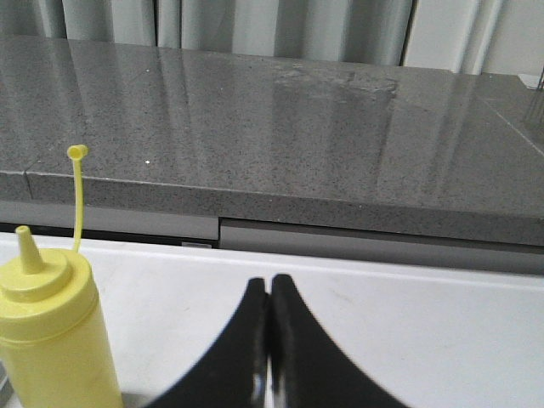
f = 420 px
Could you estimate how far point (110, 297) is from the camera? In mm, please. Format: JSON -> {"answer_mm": 455}
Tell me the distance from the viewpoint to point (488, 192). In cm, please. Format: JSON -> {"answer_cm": 51.3}
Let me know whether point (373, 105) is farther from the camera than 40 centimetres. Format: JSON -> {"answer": true}
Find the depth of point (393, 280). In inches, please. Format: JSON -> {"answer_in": 19.9}
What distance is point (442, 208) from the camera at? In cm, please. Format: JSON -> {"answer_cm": 47.7}
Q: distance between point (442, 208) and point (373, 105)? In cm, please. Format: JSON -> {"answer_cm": 32.8}
